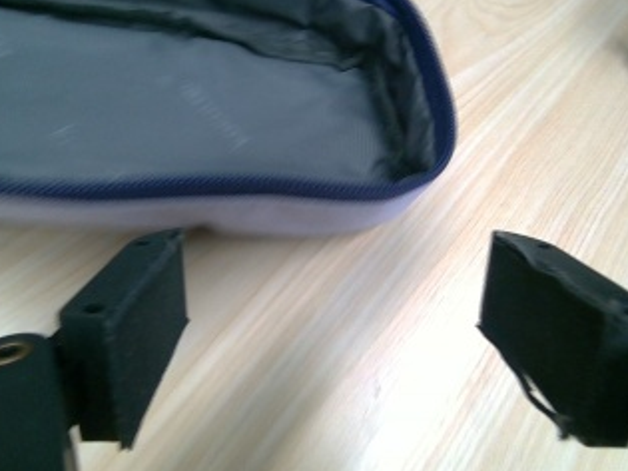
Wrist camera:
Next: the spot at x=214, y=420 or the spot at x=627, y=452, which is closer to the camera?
The spot at x=214, y=420, it seems.
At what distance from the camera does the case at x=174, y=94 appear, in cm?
About 17.5 cm.
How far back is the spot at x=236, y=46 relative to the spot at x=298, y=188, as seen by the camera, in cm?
Roughly 6.6 cm.
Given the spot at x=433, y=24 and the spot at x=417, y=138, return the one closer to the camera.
The spot at x=417, y=138 is in front.
